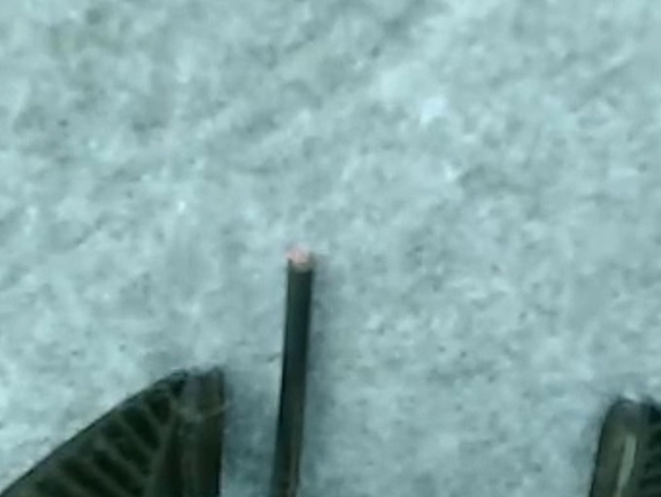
Question: If I'm looking through this camera, how far away is point 225,345?
Answer: 0.112 m

Question: If I'm looking through this camera, how far away is point 598,430?
Answer: 0.115 m

Question: If I'm looking through this camera, how far away is point 136,116?
Answer: 0.103 m

Question: If I'm looking through this camera, how far away is point 441,381?
Answer: 0.114 m

Question: If I'm looking through this camera, how far away is point 163,225?
Answer: 0.107 m

